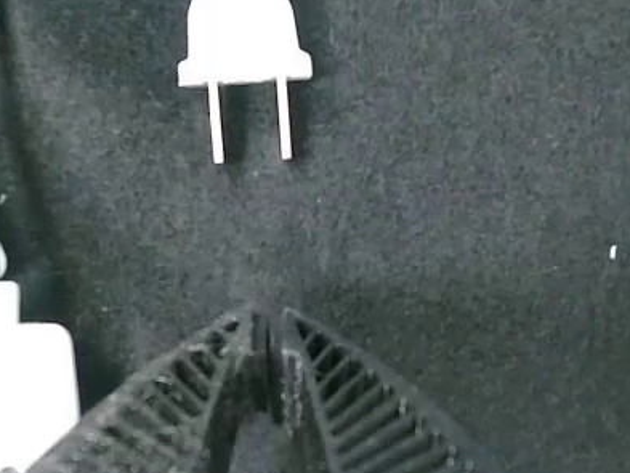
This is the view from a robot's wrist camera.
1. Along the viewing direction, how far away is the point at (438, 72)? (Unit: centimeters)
13.9 centimeters
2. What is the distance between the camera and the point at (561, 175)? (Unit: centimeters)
13.7 centimeters
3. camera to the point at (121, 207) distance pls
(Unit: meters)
0.137 meters
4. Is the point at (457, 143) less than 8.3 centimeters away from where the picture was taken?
No
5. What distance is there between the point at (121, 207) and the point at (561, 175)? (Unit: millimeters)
83 millimeters
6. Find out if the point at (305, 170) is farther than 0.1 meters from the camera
Yes
